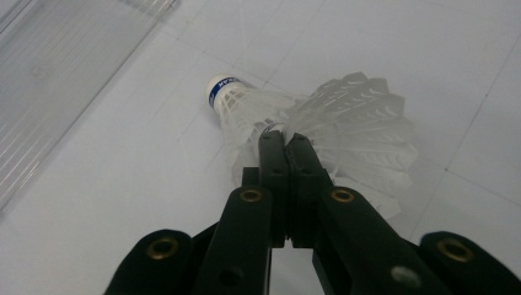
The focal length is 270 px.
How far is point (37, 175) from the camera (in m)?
0.204
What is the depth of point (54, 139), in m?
0.211
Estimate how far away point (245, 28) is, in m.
0.207
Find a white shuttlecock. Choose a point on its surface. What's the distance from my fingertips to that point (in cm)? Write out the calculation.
Where the fingertips would meet: at (281, 163), depth ≈ 11.2 cm
White shuttlecock: at (353, 124), depth ≈ 13.0 cm
Forward = object depth - fingertip depth = 13.0 - 11.2 = 1.8 cm
Right of the fingertips ≈ 3.7 cm
Down from the fingertips ≈ -1.8 cm
Straight-line distance = √(forward² + right² + down²) = √(1.8² + 3.7² + (-1.8)²) = 4.5 cm
